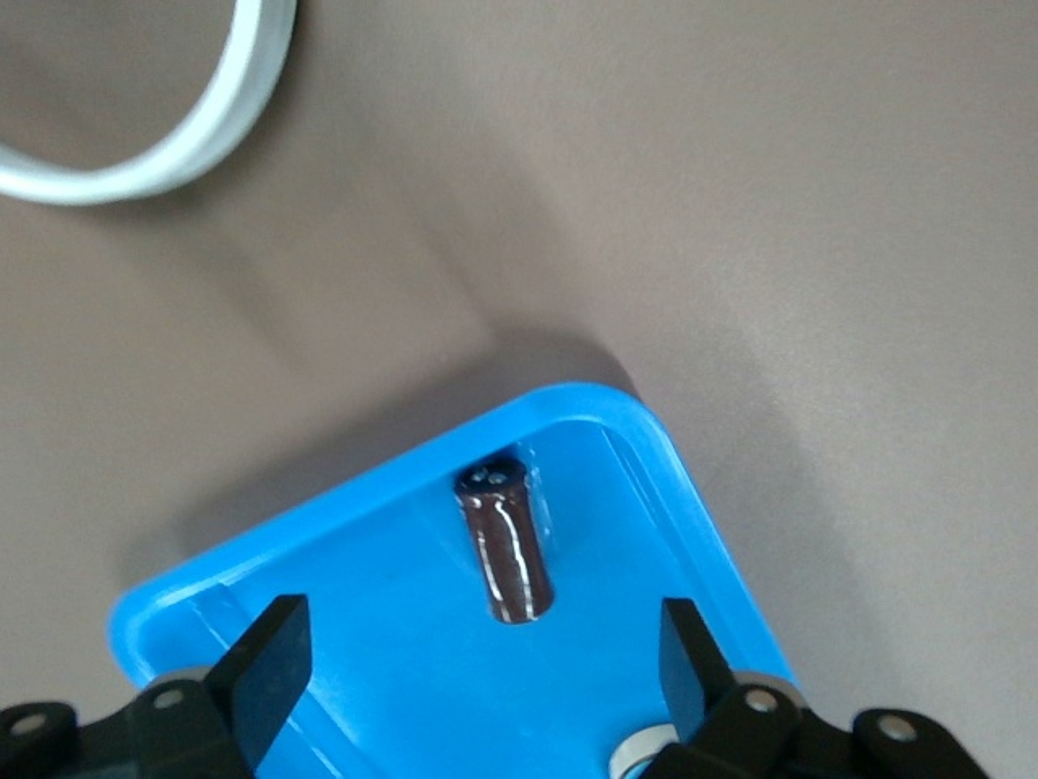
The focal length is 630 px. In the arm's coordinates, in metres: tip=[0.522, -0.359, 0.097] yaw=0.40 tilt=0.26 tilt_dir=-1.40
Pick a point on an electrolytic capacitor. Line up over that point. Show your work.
Electrolytic capacitor: pixel (503, 544)
Where the gripper would land: (508, 491)
Error right in the image ≈ -0.002 m
Error up in the image ≈ -0.022 m
Image right, in the arm's axes = (cos(yaw), sin(yaw)) = (cos(0.40), sin(0.40)) = (0.921, 0.389)
Image up, in the arm's axes = (-sin(yaw), cos(yaw)) = (-0.389, 0.921)
Move = error right × image right + error up × image up = -0.002 × (0.921, 0.389) + (-0.022) × (-0.389, 0.921) = (0.007, -0.021) m
Goal = tip + move = (0.522, -0.359) + (0.007, -0.021) = (0.529, -0.380) m
Length of the move = √(0.007² + (-0.021)²) = 0.022 m
Lined up to begin with (within 0.02 m)? 0.022 ≥ 0.02, so no
